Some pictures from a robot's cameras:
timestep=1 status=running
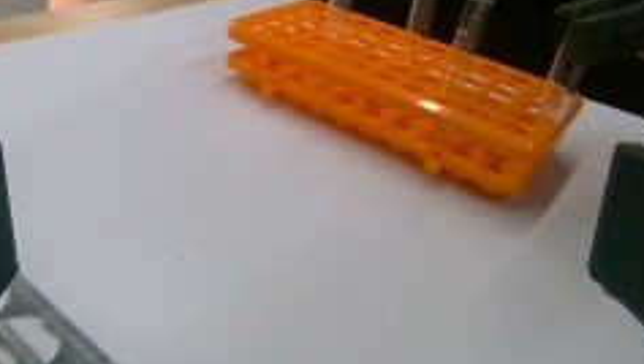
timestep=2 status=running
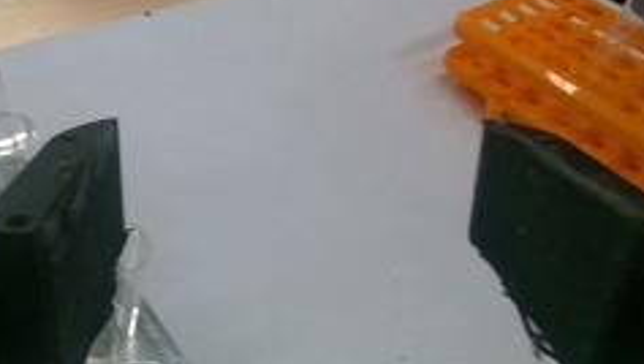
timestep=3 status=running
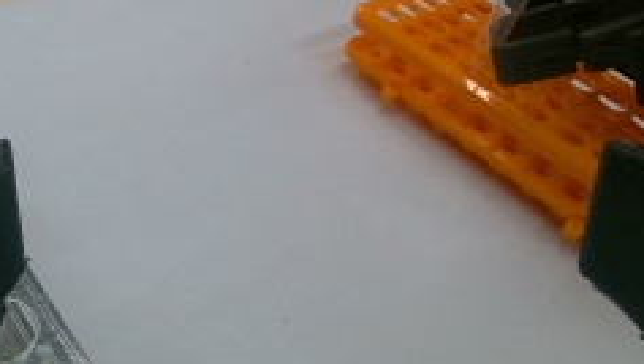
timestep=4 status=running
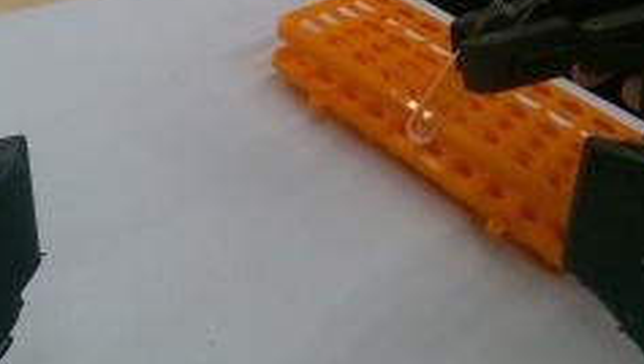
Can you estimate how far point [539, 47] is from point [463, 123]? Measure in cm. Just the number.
12.5
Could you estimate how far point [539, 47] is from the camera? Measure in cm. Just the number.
23.8
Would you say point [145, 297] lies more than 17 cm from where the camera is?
yes
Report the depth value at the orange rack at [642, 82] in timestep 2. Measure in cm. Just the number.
37.0
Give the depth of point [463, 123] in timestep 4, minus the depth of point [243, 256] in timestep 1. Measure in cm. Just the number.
5.9
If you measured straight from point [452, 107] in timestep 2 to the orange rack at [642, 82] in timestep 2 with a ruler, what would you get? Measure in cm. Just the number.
10.6
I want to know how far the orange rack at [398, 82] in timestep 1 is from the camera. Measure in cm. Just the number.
40.8
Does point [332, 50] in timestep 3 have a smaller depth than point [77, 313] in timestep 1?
no
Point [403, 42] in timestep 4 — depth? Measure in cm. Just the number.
42.2
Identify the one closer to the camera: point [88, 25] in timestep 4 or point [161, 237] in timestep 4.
point [161, 237] in timestep 4
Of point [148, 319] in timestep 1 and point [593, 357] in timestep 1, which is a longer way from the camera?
point [593, 357] in timestep 1
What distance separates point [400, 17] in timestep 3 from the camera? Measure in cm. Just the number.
40.7
